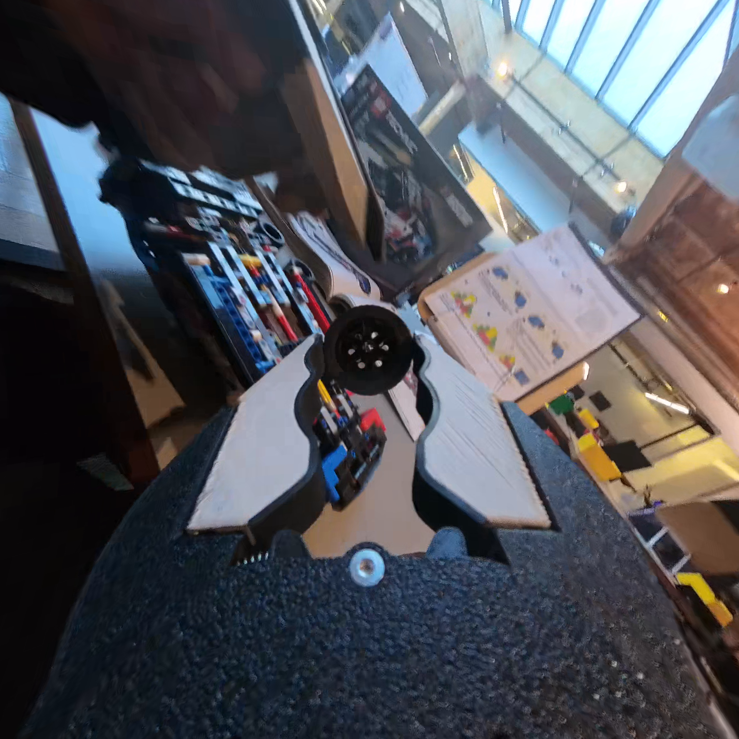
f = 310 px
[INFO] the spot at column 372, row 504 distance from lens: 30 cm.
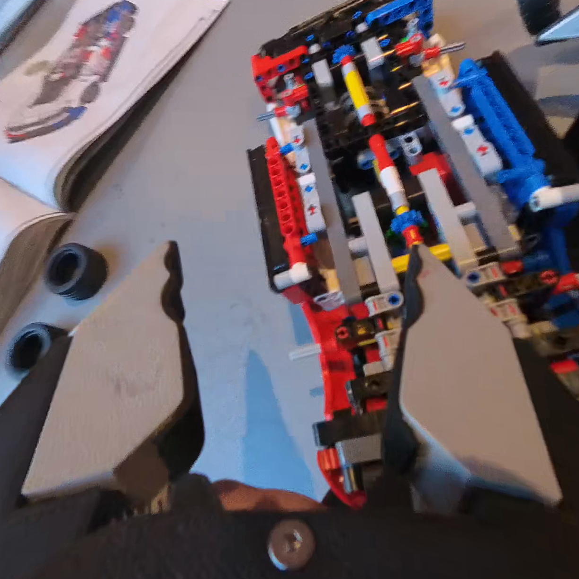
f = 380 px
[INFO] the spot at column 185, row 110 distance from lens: 33 cm.
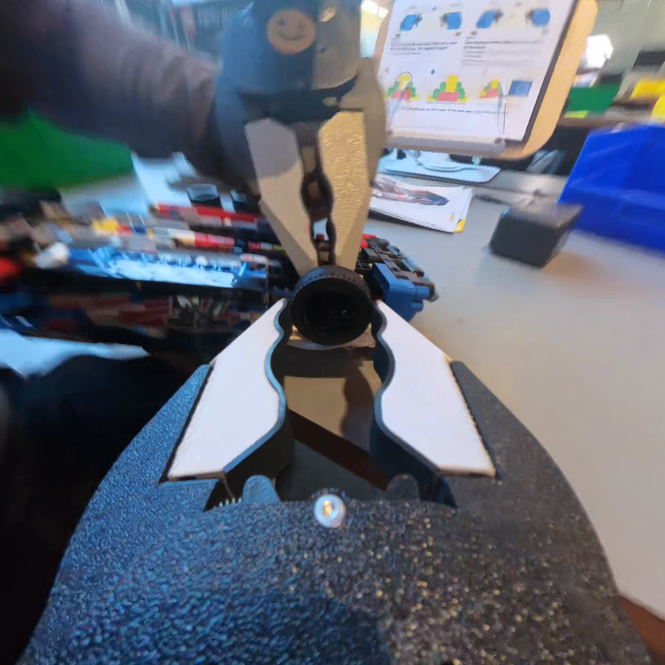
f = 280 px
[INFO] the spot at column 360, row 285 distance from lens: 14 cm.
